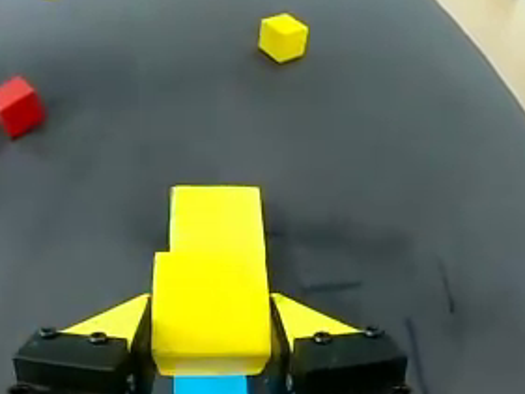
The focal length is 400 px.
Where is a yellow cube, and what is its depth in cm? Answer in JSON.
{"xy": [281, 34], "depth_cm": 32.5}
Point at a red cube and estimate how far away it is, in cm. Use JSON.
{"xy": [15, 99], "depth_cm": 25.4}
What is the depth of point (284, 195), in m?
0.24
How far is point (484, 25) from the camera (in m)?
2.18
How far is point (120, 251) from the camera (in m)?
0.21
